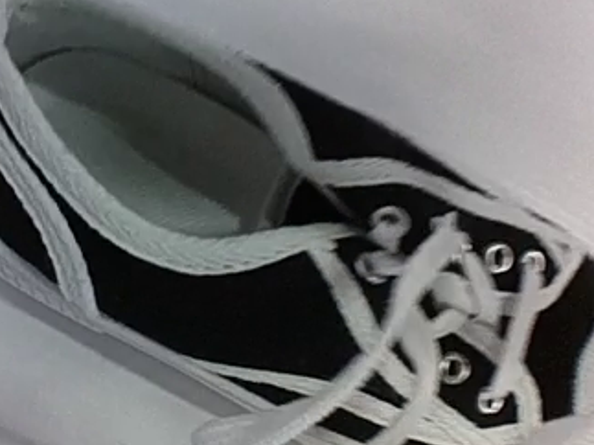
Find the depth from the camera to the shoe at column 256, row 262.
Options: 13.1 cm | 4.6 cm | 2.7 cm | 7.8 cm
13.1 cm
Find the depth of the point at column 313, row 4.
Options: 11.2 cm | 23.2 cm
23.2 cm
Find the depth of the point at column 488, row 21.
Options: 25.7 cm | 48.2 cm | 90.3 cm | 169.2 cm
25.7 cm
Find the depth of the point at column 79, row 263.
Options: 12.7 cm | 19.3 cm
12.7 cm
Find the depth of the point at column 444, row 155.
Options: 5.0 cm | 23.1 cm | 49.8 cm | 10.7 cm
23.1 cm
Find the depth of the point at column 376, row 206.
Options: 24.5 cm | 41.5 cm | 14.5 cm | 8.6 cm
14.5 cm
